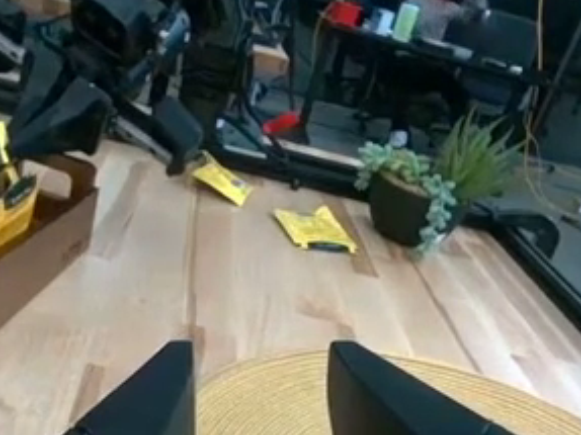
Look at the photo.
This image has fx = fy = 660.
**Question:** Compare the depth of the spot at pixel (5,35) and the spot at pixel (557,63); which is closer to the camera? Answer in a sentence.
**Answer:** The spot at pixel (5,35) is in front.

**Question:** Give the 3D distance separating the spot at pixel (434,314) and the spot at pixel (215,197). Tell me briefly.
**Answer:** Estimated: 238 mm.

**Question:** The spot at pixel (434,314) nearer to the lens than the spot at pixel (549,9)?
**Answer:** yep

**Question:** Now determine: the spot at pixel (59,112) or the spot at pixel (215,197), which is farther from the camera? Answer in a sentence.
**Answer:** The more distant is the spot at pixel (215,197).

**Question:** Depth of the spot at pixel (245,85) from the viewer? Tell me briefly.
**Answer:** Maybe 710 mm.

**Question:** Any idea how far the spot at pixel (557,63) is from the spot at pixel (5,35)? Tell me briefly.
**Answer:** approx 4320 mm

